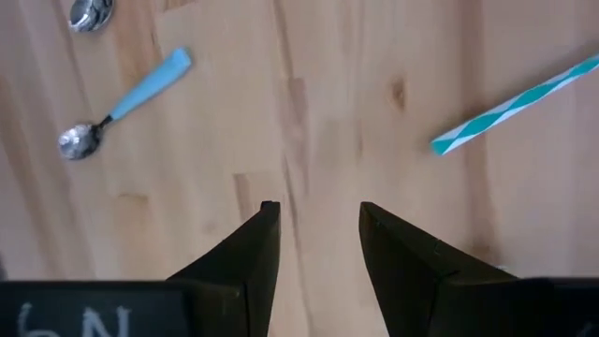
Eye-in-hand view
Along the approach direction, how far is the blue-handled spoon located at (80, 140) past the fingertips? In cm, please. 16.0 centimetres
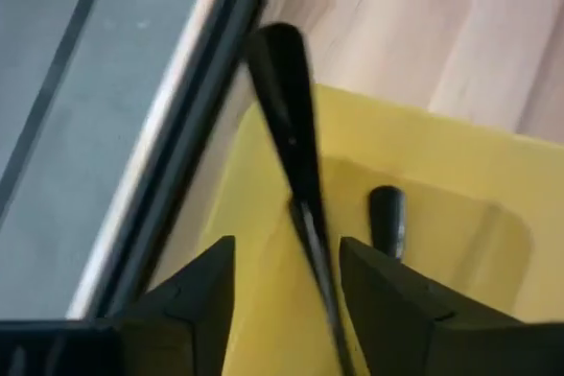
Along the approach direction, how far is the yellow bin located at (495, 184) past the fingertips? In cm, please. 4.3 centimetres
